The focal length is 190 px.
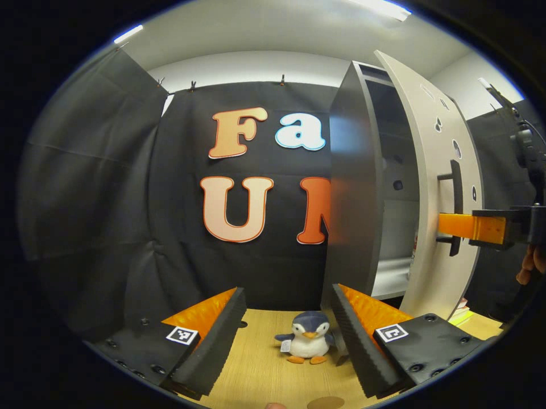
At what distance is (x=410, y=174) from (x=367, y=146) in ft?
1.394

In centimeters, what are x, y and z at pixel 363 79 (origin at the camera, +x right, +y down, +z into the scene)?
(20.5, -34.1, 29.2)

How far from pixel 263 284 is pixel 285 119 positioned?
0.889 metres

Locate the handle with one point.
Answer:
(458, 205)

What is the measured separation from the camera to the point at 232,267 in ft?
2.483

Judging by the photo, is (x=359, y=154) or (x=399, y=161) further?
(x=399, y=161)

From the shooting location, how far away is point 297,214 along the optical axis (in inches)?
28.70

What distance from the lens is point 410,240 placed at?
0.532 meters

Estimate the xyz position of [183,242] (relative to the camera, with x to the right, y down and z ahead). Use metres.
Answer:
(-0.435, 0.209, 0.793)

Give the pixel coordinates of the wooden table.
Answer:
(259, 363)

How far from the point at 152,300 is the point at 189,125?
1.053 meters

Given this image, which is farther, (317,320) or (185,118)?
(185,118)

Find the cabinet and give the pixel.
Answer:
[355, 187]

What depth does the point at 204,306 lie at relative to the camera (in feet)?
0.343

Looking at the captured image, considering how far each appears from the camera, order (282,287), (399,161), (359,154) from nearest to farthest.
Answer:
(359,154), (399,161), (282,287)

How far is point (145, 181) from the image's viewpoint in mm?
753

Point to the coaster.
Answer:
[325, 403]

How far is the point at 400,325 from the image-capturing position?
0.058 meters

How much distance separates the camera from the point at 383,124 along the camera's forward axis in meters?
0.582

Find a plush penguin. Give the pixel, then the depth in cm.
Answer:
[307, 338], 35.4 cm

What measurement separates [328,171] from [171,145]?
0.801 m

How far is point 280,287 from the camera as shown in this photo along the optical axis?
726 millimetres
